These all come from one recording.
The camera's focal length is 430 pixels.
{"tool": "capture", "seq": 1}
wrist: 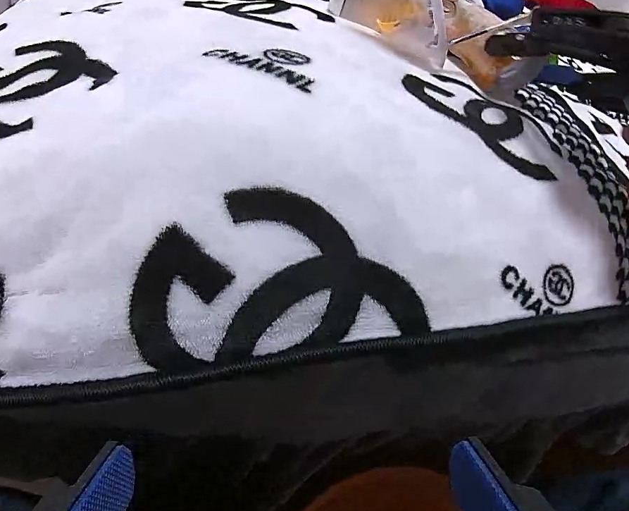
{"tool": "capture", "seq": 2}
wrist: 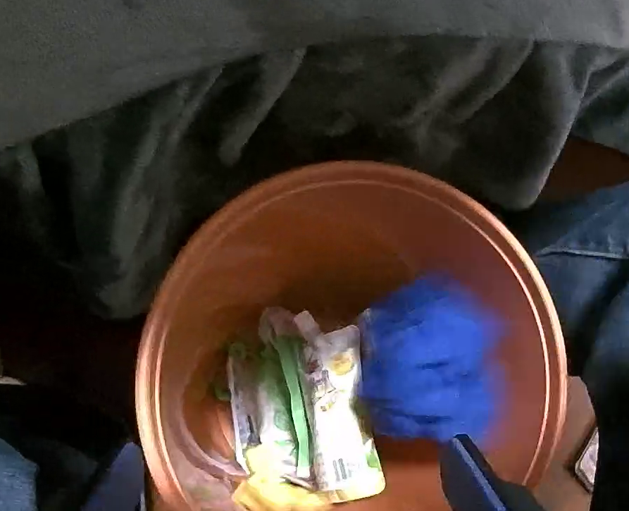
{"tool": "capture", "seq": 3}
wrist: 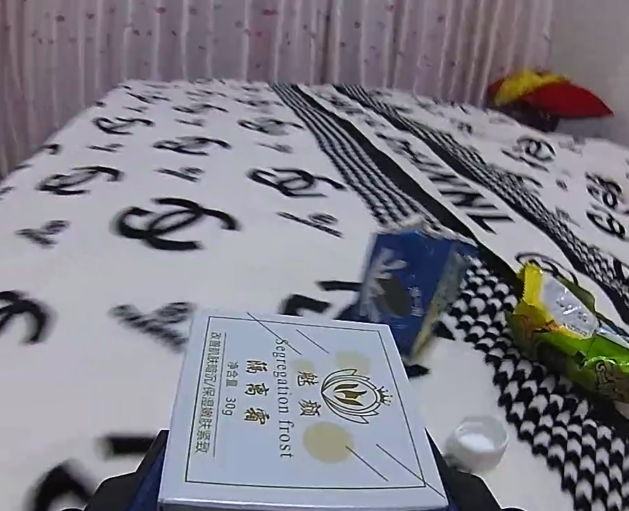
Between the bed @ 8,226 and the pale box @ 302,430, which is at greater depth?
the bed

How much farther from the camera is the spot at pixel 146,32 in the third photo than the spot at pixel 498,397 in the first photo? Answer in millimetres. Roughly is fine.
1481 mm

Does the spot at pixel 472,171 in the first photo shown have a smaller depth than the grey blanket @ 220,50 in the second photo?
no

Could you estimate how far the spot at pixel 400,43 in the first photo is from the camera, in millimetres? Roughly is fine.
about 297 mm

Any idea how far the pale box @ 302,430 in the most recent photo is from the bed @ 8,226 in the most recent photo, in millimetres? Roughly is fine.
about 427 mm

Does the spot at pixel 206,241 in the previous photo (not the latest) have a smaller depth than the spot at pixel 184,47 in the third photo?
yes

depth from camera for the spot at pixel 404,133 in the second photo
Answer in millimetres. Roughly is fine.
about 222 mm

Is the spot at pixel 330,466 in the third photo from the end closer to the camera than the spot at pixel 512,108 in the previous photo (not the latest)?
no

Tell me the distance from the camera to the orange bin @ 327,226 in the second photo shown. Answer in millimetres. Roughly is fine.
about 257 mm

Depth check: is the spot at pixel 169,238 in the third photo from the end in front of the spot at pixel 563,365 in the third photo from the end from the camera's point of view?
yes

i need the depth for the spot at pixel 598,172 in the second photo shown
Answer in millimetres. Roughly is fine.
about 319 mm

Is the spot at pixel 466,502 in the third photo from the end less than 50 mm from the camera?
no

